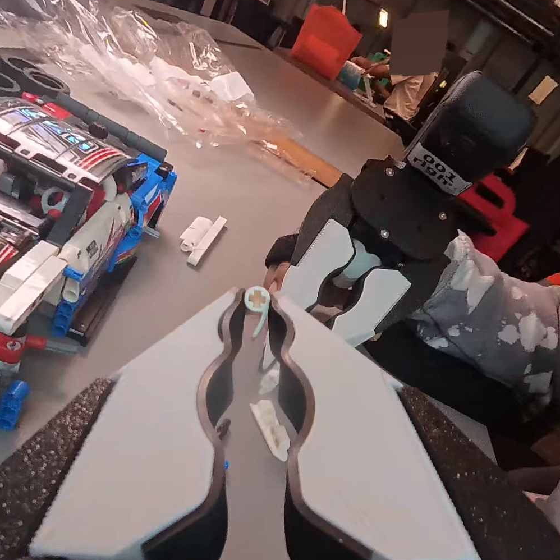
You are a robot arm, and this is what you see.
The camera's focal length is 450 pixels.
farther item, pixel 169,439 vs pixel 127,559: Pixel 169,439
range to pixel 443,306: 39.5 cm
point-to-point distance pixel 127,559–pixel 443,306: 37.4 cm
